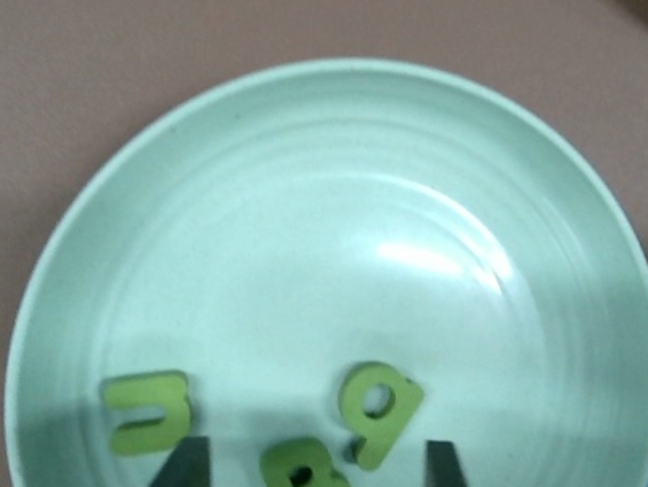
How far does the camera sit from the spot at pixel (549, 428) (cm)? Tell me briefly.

21.4 cm or so.

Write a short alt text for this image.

Green toy letters on a pale mint plate.

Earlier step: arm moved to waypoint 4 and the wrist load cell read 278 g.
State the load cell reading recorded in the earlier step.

278 g

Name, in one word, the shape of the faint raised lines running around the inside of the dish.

Rings

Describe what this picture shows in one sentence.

A robot's wrist camera looks down at a pale green round plate holding three green letter-shaped pieces, on a brown surface.

